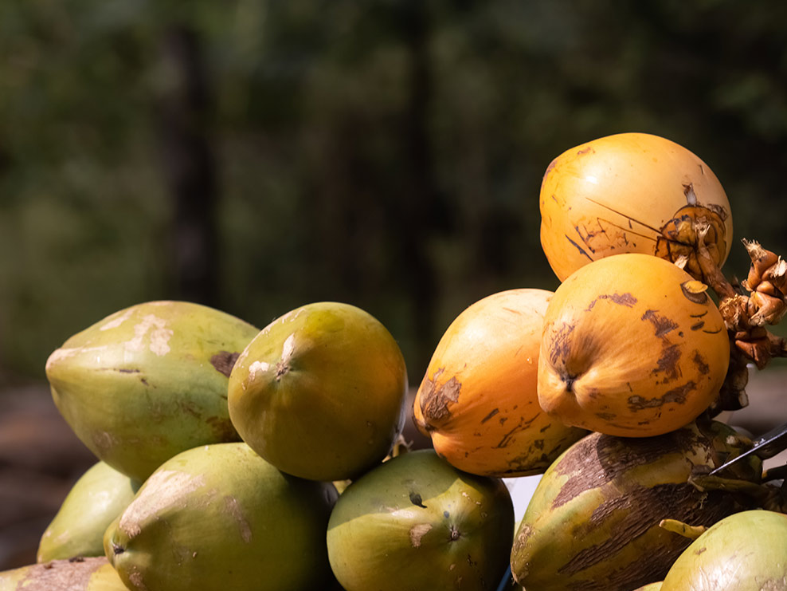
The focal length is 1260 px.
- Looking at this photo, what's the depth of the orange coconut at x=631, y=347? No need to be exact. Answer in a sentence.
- The orange coconut at x=631, y=347 sits 39 in from the camera.
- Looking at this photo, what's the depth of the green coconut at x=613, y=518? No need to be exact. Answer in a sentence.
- The green coconut at x=613, y=518 sits 40 in from the camera.
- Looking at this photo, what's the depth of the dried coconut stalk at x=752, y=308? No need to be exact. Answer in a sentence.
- The dried coconut stalk at x=752, y=308 sits 40 in from the camera.
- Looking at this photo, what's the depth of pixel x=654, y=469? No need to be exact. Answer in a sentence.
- Pixel x=654, y=469 sits 40 in from the camera.
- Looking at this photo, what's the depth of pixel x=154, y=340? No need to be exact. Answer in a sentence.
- Pixel x=154, y=340 sits 51 in from the camera.
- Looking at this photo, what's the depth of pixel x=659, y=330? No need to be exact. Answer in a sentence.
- Pixel x=659, y=330 sits 39 in from the camera.
